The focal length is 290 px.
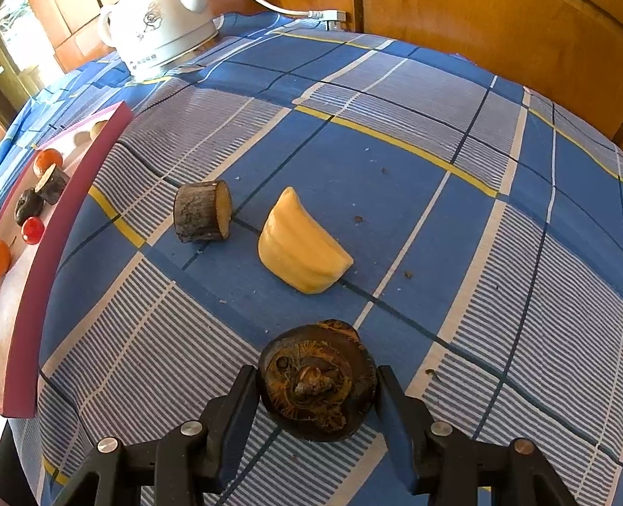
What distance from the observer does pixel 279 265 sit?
135 mm

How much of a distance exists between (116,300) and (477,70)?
40.0 centimetres

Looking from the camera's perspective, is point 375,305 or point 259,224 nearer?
point 375,305

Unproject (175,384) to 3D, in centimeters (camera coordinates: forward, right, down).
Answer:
(12.4, -6.8, 6.3)

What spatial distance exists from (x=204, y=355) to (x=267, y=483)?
0.225 feet

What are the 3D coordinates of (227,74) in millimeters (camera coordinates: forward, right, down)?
(263, -89, -195)

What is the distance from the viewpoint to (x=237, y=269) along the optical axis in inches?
6.02

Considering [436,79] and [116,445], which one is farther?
[436,79]

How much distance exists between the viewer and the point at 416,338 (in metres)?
0.127

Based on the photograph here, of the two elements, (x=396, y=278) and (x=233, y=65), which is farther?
(x=233, y=65)

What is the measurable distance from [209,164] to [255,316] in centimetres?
12.1

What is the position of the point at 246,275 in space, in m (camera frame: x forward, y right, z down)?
(0.151, -0.034, 0.011)

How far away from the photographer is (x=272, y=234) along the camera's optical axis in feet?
0.434

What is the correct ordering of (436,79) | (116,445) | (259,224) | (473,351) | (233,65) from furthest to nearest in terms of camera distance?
(233,65) → (436,79) → (259,224) → (473,351) → (116,445)

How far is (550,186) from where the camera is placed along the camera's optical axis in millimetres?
165

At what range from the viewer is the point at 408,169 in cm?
17.8

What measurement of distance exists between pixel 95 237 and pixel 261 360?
0.509 feet

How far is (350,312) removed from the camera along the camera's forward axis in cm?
13.6

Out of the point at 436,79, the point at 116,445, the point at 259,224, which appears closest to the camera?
the point at 116,445

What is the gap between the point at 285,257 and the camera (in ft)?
0.431

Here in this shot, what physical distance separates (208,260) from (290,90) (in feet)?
0.573

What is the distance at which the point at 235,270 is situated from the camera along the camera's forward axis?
153 millimetres
